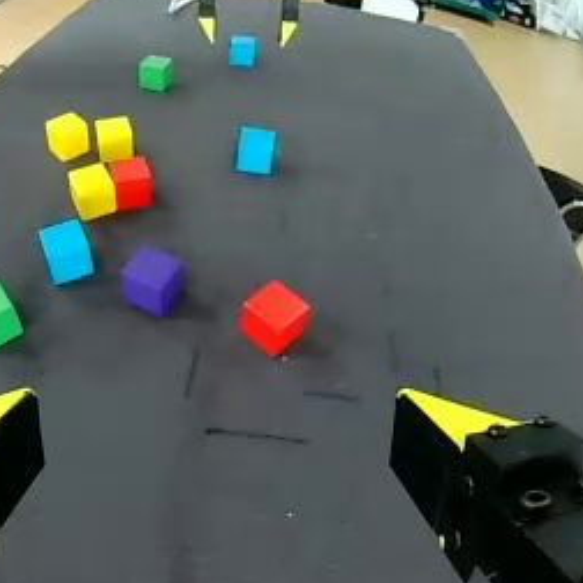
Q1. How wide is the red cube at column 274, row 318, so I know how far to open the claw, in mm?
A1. 40 millimeters

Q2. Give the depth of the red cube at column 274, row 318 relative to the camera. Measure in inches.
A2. 11.4 inches

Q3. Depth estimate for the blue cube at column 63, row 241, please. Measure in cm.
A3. 32.1 centimeters

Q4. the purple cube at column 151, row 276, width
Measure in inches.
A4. 1.5 inches

